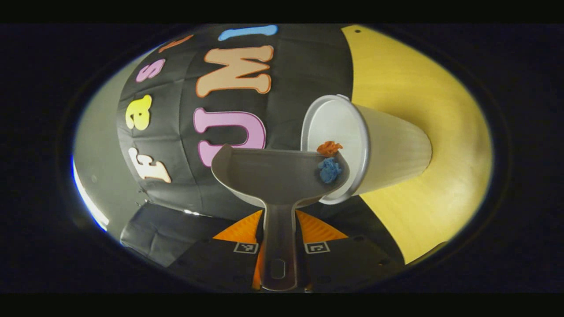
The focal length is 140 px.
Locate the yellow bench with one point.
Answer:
[440, 207]

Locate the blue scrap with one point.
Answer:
[329, 170]

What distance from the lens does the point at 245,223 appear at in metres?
0.102

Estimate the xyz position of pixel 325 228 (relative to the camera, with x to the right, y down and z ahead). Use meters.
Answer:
(0.034, 0.061, 0.092)

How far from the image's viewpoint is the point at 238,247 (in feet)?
0.207

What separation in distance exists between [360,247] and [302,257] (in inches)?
1.36

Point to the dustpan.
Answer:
(282, 176)

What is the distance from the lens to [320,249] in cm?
6.1

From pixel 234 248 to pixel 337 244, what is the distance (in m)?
0.061

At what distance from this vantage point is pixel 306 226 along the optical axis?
9.7 cm

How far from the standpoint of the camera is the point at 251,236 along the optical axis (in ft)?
0.265

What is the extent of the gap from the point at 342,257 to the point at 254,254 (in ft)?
0.153

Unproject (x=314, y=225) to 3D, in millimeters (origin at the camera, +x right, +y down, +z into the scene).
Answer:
(26, 60, 99)

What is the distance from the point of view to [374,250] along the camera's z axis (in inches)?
1.92

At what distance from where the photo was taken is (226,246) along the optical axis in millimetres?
63

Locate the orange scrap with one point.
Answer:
[329, 147]

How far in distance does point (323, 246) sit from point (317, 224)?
36 mm

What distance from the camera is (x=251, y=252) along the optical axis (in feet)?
0.197

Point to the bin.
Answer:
(396, 149)
